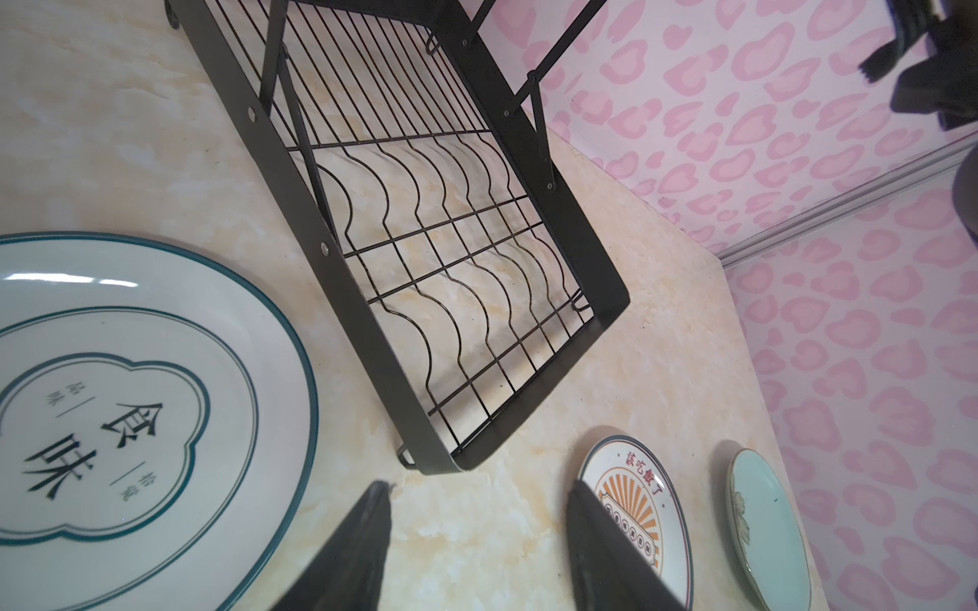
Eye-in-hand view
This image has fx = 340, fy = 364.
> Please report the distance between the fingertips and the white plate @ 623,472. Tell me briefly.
The white plate @ 623,472 lies roughly 347 mm from the fingertips.
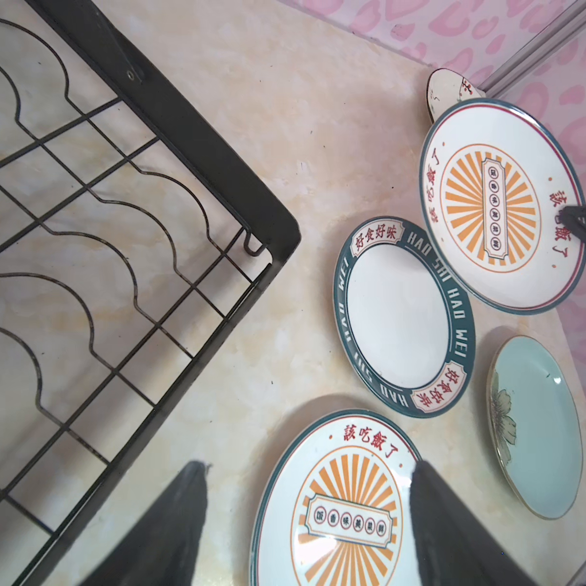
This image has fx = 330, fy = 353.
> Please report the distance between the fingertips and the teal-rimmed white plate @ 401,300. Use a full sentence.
The teal-rimmed white plate @ 401,300 lies roughly 305 mm from the fingertips.
